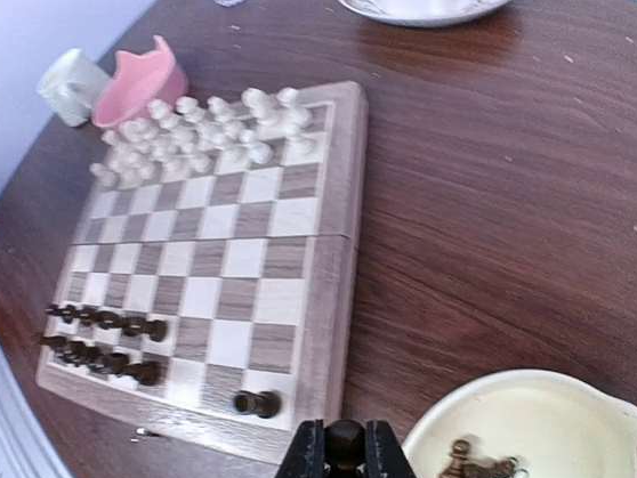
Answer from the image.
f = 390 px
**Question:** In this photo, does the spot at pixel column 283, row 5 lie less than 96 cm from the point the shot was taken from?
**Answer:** yes

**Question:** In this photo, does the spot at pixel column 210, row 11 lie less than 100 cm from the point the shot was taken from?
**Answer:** yes

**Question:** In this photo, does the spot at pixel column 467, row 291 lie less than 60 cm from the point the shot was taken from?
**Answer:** yes

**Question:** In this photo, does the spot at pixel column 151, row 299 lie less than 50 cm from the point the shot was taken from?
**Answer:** yes

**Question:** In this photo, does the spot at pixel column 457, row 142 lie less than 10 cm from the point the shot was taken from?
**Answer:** no

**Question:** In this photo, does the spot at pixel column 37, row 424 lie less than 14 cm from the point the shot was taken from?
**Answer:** no

